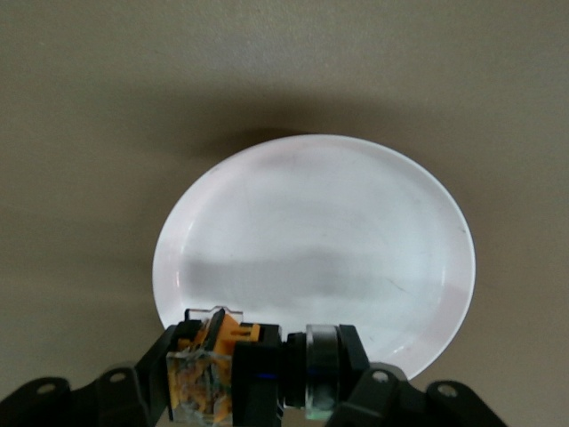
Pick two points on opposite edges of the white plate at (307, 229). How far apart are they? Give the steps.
Actual span: about 17.1 cm
Edge pixels: (170, 213), (474, 277)
Span in pixels = sqrt((474 - 170)^2 + (277 - 213)^2) = 311 px
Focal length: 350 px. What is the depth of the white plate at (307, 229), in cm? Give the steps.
Distance from the camera = focal length * actual span / span in pixels = 350 * 17.1 / 311 = 19.2 cm
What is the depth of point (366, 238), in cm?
20.5
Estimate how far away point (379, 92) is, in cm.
17.7
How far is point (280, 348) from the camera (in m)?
0.127
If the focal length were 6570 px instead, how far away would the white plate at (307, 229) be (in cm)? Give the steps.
Distance from the camera = focal length * actual span / span in pixels = 6570 * 17.1 / 311 = 361.2 cm
